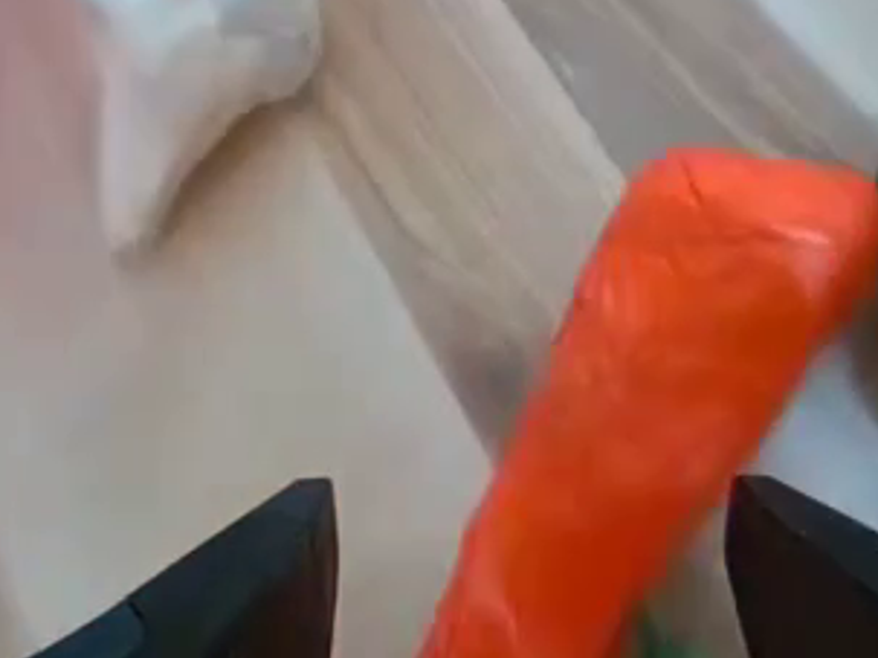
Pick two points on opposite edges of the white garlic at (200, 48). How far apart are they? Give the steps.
True size ≈ 4.0 cm
Edges: (98, 66), (318, 28)
Size in the image = √((318 - 98)² + (66 - 28)²) = 223 px
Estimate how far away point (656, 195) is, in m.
0.124
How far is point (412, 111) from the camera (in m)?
0.173
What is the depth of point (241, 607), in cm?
7.3
